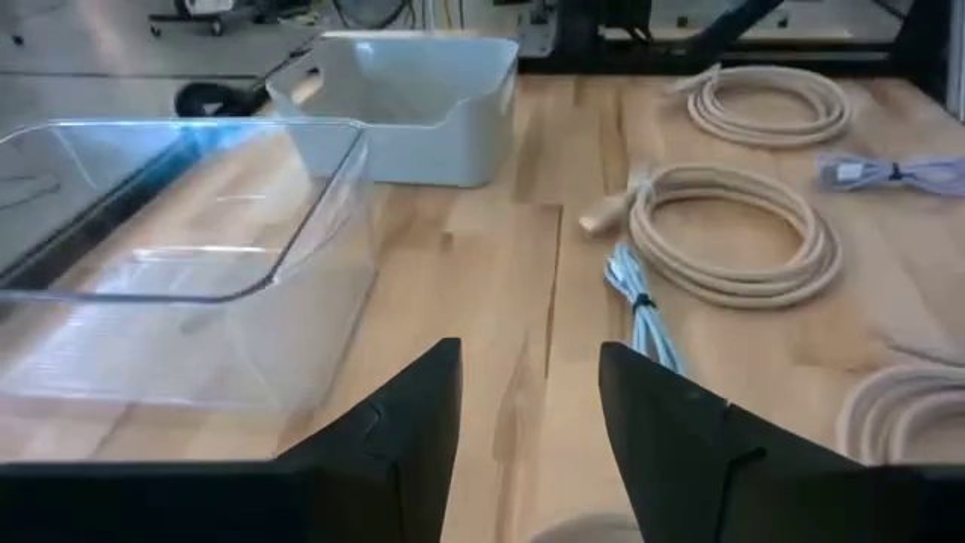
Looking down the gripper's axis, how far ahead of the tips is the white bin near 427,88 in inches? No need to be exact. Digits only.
17

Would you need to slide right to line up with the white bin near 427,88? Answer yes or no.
No

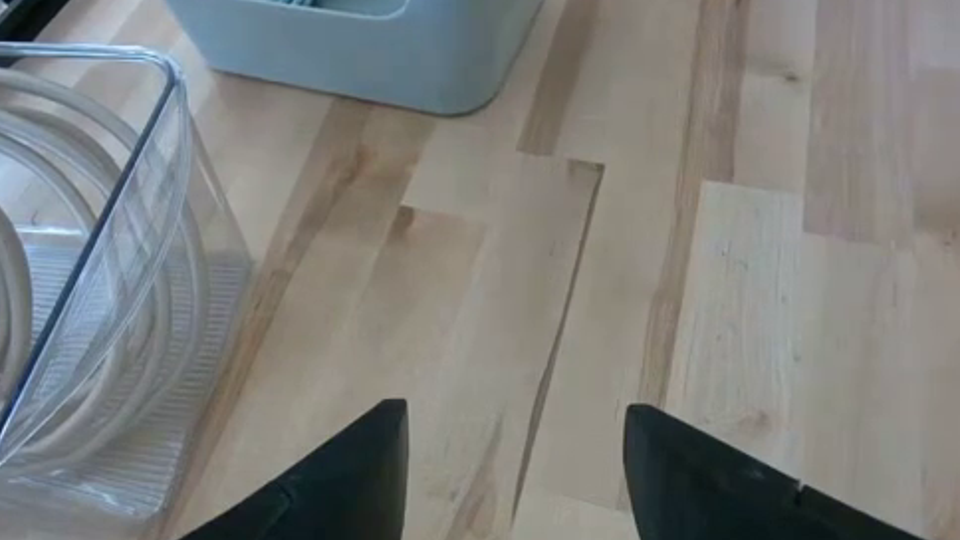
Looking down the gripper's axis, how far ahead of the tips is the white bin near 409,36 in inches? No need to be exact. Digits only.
8

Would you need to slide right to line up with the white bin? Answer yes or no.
No

